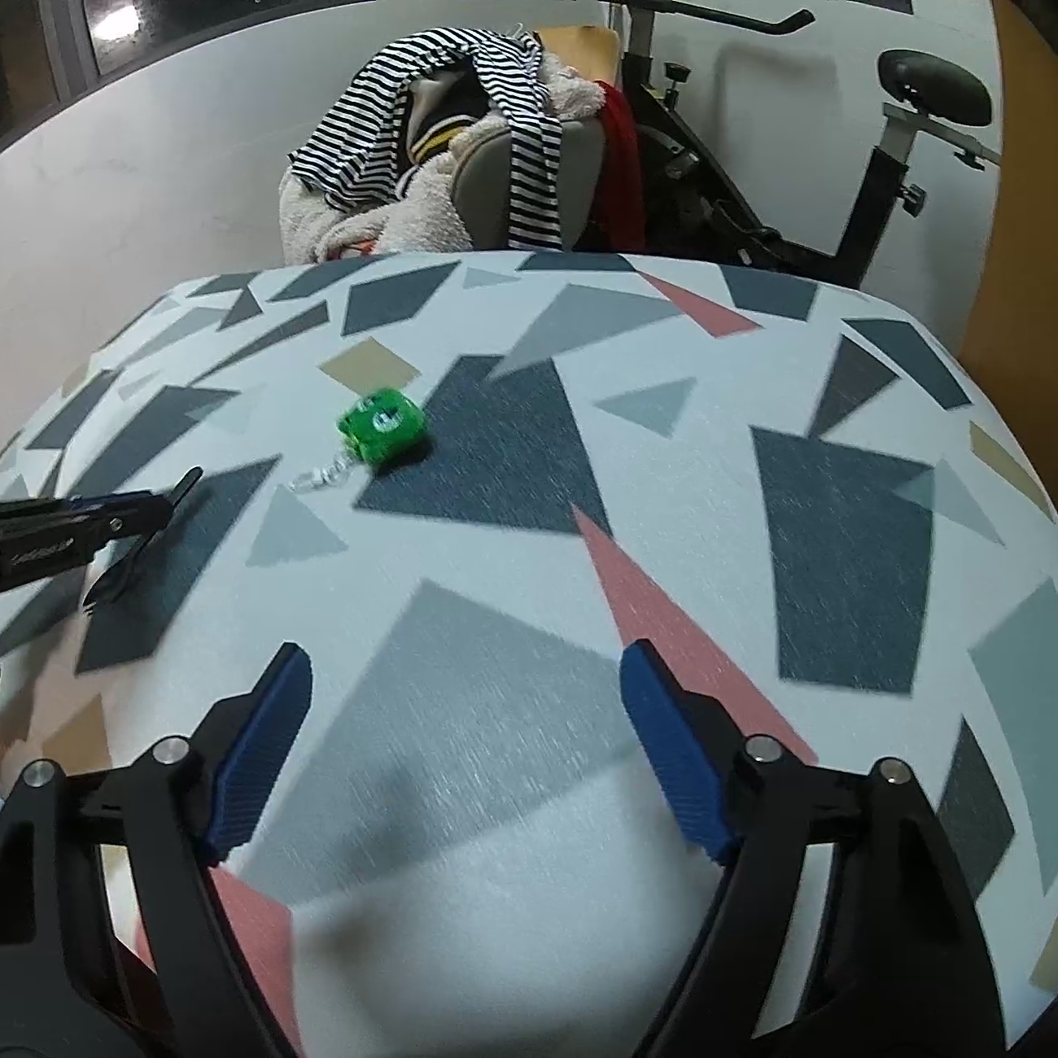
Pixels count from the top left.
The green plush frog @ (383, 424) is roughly 4.1 cm across.
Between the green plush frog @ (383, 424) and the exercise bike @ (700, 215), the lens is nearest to the green plush frog.
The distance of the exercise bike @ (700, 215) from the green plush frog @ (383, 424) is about 97.0 cm.
